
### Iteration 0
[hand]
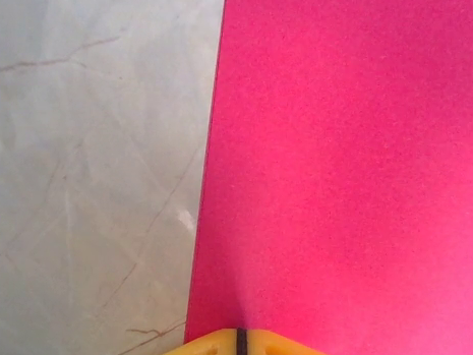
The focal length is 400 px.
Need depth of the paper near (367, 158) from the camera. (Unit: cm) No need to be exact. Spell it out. Ten centimetres.

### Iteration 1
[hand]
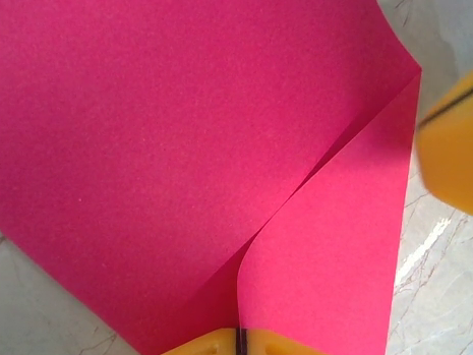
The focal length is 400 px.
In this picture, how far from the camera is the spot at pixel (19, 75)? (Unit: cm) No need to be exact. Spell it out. Seven centimetres.
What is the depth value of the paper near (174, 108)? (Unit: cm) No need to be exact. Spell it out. Eight centimetres.
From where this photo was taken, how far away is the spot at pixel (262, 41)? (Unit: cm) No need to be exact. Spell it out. Nine centimetres.

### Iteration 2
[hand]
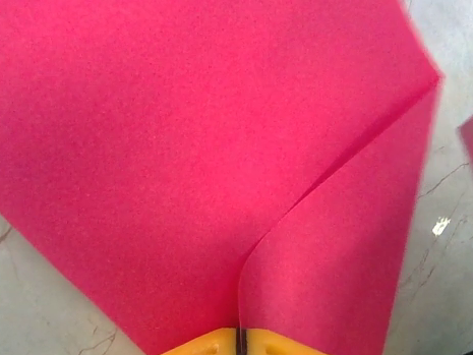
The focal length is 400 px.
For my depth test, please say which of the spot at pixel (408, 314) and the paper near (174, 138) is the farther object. The spot at pixel (408, 314).
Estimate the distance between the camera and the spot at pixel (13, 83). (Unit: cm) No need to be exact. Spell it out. Seven centimetres.

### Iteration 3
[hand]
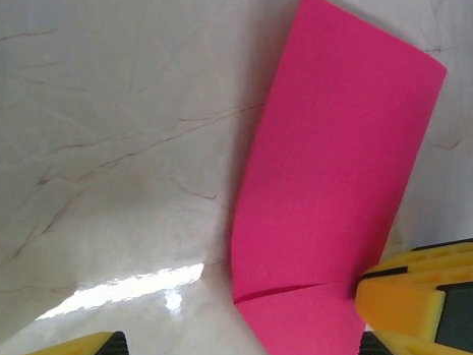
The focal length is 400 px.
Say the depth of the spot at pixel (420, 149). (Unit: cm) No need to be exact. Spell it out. Nineteen centimetres.

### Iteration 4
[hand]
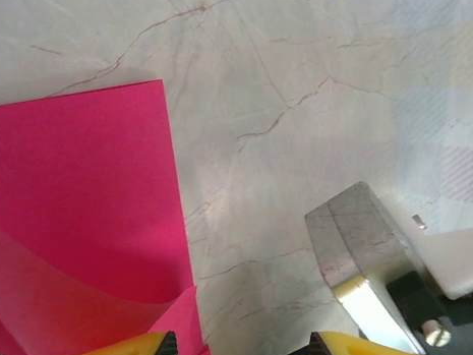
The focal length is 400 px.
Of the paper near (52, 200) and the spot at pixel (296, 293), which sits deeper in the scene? The spot at pixel (296, 293).
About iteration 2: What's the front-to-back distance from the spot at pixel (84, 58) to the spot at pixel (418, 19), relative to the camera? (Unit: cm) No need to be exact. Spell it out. Three centimetres.
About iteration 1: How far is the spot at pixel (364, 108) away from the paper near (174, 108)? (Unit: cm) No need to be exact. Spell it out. Five centimetres.
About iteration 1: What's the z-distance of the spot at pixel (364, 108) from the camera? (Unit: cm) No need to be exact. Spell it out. Ten centimetres.
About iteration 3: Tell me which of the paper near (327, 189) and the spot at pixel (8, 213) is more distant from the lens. The paper near (327, 189).
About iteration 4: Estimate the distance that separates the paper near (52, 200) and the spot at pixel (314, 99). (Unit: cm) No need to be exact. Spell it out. Twelve centimetres.
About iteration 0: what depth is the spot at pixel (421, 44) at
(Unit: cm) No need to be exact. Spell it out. Nine centimetres.
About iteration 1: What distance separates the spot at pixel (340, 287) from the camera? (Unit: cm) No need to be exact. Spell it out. Ten centimetres.
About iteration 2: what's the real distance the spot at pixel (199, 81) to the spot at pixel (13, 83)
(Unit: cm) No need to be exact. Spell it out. Three centimetres.
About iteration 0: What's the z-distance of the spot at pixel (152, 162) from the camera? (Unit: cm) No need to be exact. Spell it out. Seven centimetres.
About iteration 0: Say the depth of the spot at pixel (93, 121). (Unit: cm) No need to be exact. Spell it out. Six centimetres.
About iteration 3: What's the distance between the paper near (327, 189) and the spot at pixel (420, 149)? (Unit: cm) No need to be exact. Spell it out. Seven centimetres.
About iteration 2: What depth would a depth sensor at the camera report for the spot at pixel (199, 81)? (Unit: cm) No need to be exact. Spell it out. Eight centimetres.
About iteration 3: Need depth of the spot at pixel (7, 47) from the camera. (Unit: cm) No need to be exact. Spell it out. Nine centimetres.
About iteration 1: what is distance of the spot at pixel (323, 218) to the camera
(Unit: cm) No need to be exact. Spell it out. Ten centimetres.
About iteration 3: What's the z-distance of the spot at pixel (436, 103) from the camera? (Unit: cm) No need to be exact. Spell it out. Nineteen centimetres.
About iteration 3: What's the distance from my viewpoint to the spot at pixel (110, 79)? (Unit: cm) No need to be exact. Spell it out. Ten centimetres.
